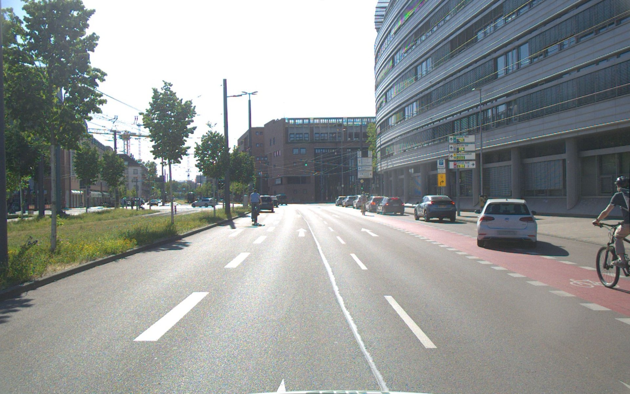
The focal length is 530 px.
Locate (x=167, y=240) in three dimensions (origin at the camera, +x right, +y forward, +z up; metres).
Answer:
(-4.92, 17.08, -1.44)

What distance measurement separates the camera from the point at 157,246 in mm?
15962

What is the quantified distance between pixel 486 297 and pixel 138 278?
6346mm

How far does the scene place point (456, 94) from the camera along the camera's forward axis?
4434 centimetres

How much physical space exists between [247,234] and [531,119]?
69.7 ft

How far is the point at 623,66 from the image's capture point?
83.8ft

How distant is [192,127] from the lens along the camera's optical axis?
23992 mm

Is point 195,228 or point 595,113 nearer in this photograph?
point 195,228

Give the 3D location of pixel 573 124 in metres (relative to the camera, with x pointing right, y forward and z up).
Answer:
(13.93, 29.11, 3.64)

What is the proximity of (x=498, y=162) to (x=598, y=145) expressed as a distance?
10490mm

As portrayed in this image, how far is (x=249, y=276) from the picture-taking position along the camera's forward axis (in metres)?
10.2

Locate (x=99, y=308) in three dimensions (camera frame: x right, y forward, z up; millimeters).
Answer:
(-3045, 7299, -1510)

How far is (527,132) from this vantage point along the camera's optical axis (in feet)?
110

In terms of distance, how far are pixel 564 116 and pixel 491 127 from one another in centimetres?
879

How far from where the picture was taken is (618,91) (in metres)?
26.0

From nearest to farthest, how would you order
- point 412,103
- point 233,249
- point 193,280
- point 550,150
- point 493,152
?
point 193,280
point 233,249
point 550,150
point 493,152
point 412,103

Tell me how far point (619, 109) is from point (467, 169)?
1938 centimetres

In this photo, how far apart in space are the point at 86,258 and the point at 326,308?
6.65 metres

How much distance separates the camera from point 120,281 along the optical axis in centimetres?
966

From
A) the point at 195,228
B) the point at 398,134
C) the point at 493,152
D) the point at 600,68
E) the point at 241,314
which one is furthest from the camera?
the point at 398,134

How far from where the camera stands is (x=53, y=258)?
1026cm

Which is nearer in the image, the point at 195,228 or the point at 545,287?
the point at 545,287

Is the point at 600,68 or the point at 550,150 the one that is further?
the point at 550,150
